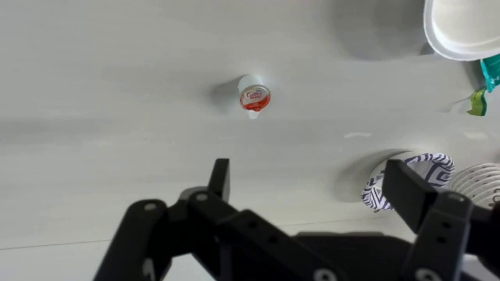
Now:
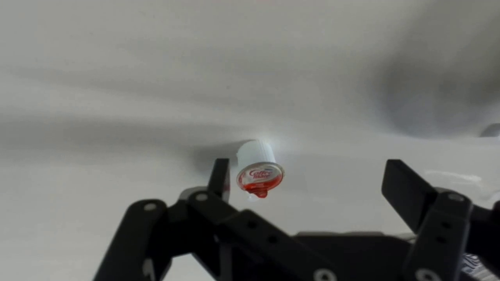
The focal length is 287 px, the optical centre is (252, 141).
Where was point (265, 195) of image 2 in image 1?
[259, 109]
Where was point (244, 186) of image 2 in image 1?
[245, 106]
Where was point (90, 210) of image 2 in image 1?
[143, 144]
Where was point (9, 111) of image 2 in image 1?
[90, 70]
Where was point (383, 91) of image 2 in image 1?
[332, 25]
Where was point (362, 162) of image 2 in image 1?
[333, 86]
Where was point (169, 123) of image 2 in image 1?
[189, 67]
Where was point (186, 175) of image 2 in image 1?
[205, 108]
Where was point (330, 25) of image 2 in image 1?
out of view
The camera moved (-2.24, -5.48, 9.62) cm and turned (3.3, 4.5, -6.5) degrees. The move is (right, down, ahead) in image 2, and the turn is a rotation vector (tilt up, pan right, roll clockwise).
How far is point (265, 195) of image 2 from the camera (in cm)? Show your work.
Match in image 1: (259, 109)
Lens distortion: small
Without the rotation = (259, 109) rotated by (-3.3, -4.5, 6.5) degrees = (239, 125)
Parallax in y = 125 − 195 = -70 px
Pixels from centre = 125 − 141 = -16 px
Depth = (focal length × move down − pixels from centre × move ahead) ÷ parallax = (287 × (-5.48) − (-16) × 9.62) ÷ (-70) = (-1572.76 − (-153.92)) ÷ (-70) = -1418.84 ÷ (-70) = 20.3 cm
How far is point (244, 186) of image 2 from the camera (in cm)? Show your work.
Match in image 1: (245, 106)
Lens distortion: small
Without the rotation = (245, 106) rotated by (-3.3, -4.5, 6.5) degrees = (226, 121)
Parallax in y = 121 − 186 = -65 px
Pixels from centre = 121 − 141 = -20 px
Depth = (focal length × move down − pixels from centre × move ahead) ÷ parallax = (287 × (-5.48) − (-20) × 9.62) ÷ (-65) = (-1572.76 − (-192.4)) ÷ (-65) = -1380.36 ÷ (-65) = 21.2 cm
